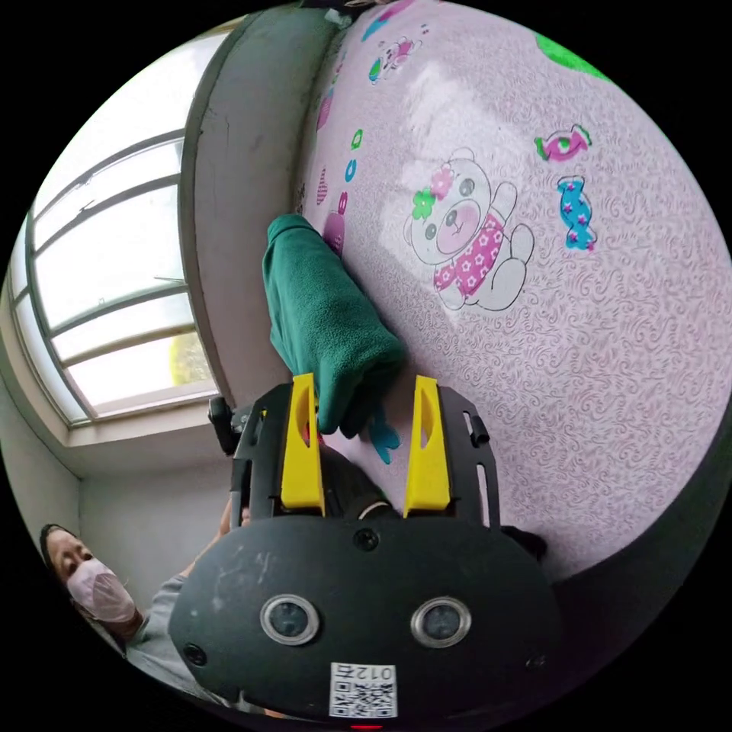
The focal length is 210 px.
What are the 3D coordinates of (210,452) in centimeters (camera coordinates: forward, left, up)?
(140.6, 128.0, -64.6)

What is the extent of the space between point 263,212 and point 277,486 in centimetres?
95.6

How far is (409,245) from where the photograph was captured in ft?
0.612

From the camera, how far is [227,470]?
5.085 feet

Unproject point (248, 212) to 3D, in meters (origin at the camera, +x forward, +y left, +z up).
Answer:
(0.608, 0.450, 0.622)

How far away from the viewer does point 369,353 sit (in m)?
0.196

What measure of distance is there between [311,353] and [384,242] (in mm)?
154

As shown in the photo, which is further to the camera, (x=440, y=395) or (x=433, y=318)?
(x=433, y=318)

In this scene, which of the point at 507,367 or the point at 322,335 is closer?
the point at 507,367

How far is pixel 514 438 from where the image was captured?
0.125 meters

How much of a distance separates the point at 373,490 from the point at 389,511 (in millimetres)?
52

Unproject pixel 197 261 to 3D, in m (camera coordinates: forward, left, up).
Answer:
(0.628, 0.675, 0.450)

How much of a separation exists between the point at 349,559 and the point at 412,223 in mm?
240

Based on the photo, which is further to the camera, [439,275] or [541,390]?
[439,275]

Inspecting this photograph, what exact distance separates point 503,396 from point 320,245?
29.6cm

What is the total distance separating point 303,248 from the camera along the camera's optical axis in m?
0.259

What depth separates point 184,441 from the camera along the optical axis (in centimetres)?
119.4

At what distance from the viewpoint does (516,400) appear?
0.399 ft

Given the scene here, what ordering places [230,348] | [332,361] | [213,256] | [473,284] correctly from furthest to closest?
[230,348]
[213,256]
[332,361]
[473,284]

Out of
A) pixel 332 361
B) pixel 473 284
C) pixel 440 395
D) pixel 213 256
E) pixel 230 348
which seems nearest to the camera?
pixel 440 395

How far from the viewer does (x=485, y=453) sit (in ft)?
0.244

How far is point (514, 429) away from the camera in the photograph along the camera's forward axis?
12.4cm

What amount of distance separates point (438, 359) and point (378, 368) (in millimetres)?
66
